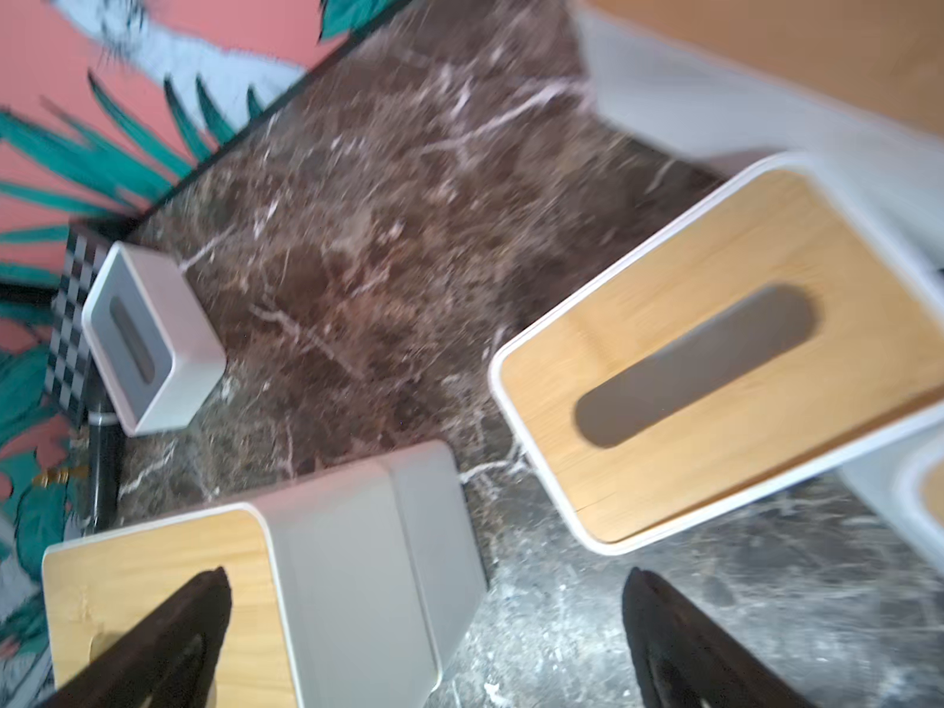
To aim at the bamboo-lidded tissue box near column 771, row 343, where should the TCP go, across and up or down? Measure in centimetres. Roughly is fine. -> The offset is 16 cm right and 1 cm up.
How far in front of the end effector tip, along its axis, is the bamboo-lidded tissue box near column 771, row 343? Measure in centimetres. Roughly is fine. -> Around 11 cm forward.
